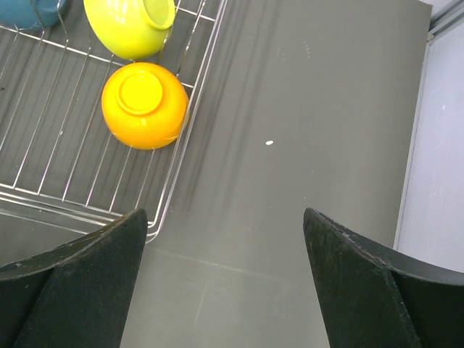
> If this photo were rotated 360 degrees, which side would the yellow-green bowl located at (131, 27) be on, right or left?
left
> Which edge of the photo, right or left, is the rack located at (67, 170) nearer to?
left
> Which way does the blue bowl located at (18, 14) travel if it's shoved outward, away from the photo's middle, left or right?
left
